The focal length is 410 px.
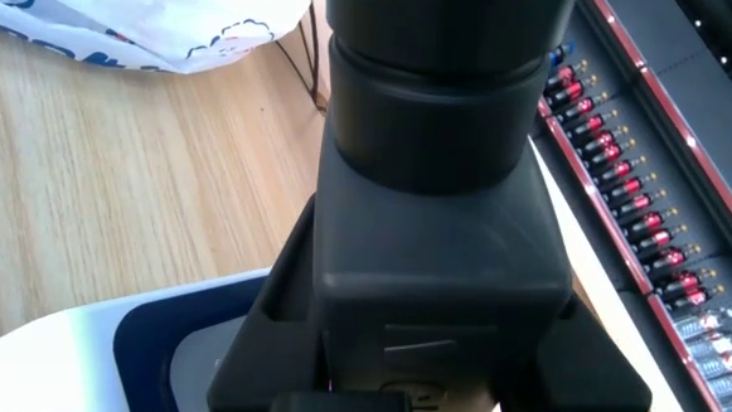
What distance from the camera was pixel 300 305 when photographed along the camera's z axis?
84mm

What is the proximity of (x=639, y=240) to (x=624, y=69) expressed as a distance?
671mm

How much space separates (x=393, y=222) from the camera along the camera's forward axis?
0.214 ft

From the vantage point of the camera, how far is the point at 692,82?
1.527 meters

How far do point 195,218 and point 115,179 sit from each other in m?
0.039

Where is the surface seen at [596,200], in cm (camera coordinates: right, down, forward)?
(86.7, -1.8, 152.3)

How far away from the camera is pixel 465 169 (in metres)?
0.065

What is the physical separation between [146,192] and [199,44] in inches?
4.04

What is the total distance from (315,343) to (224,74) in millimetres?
281

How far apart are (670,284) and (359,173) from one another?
1776 mm

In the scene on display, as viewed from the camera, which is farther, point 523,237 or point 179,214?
point 179,214

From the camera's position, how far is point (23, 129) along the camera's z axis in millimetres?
146

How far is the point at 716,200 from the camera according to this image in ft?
4.686

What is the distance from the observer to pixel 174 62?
0.230 meters

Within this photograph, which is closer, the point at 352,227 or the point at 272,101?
the point at 352,227

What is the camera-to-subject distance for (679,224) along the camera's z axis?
58.88 inches

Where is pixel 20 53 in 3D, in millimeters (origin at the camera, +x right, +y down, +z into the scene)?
(-133, -59, 163)

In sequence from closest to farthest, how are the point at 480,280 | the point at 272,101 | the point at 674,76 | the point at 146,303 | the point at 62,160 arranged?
the point at 480,280
the point at 146,303
the point at 62,160
the point at 272,101
the point at 674,76

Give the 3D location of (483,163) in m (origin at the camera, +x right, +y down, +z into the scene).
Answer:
(0.019, -0.007, 0.065)

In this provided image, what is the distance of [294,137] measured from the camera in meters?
0.364

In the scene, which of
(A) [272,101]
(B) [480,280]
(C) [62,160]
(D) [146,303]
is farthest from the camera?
(A) [272,101]

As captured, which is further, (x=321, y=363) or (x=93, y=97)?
(x=93, y=97)

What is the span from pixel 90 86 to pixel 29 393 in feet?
0.449
